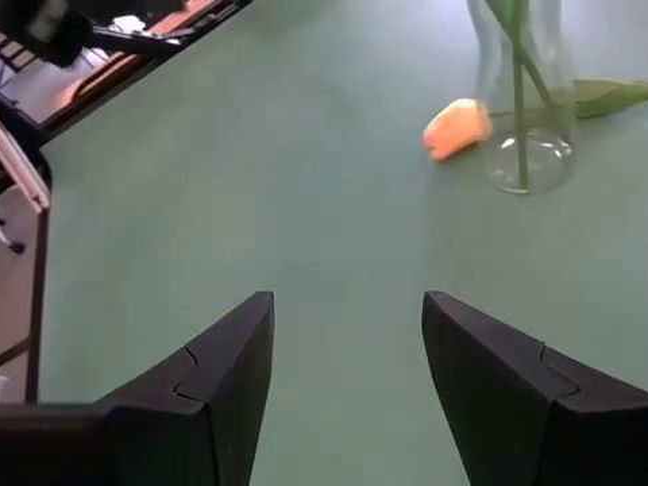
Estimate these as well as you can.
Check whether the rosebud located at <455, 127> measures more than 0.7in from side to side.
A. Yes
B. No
A. Yes
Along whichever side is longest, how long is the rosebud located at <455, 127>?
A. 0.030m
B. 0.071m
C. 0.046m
C. 0.046m
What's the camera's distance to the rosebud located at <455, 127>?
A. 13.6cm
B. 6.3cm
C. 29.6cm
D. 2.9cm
C. 29.6cm
